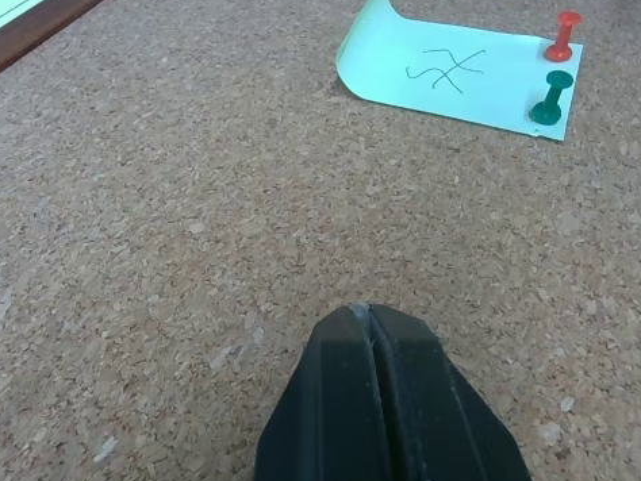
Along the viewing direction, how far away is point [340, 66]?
roughly 170 millimeters

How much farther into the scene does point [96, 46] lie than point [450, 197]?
roughly 53 millimeters

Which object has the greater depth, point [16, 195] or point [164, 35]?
point [164, 35]

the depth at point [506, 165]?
roughly 139 millimeters

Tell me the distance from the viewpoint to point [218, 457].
roughly 89 millimeters

